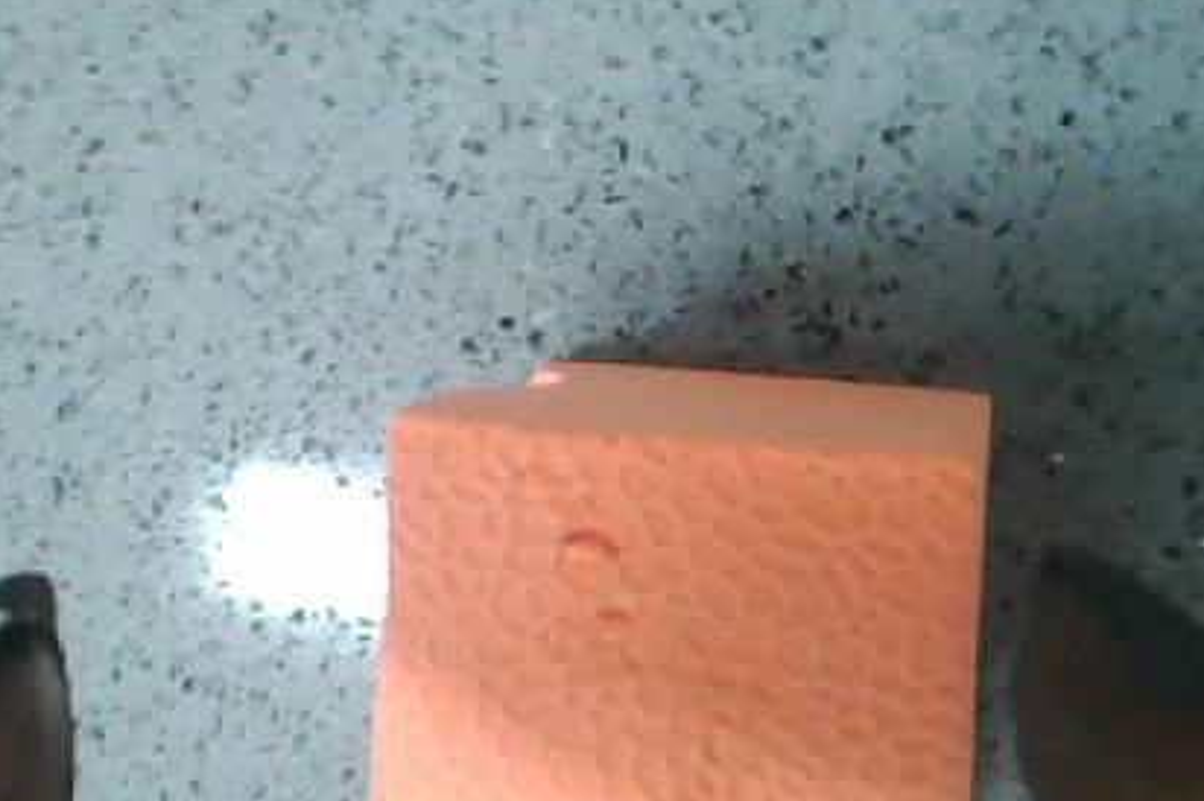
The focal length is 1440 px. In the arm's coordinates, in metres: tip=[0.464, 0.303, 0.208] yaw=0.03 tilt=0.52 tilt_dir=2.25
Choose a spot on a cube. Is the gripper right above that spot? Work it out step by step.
Cube: pixel (682, 679)
Spot straight below the gripper: (663, 613)
Offset right in the picture ≈ 0.001 m
Offset up in the picture ≈ -0.007 m
Picture right, in the arm's axes = (cos(yaw), sin(yaw)) = (cos(0.03), sin(0.03)) = (1.000, 0.030)
Picture up, in the arm's axes = (-sin(yaw), cos(yaw)) = (-0.030, 1.000)
Move = offset right × picture right + offset up × picture up = 0.001 × (1.000, 0.030) + (-0.007) × (-0.030, 1.000) = (0.001, -0.007) m
New position = tip + move = (0.464, 0.303) + (0.001, -0.007) = (0.465, 0.296) m
Length of the move = √(0.001² + (-0.007)²) = 0.007 m
Lined up (within 0.02 m)? 0.007 < 0.02, so yes
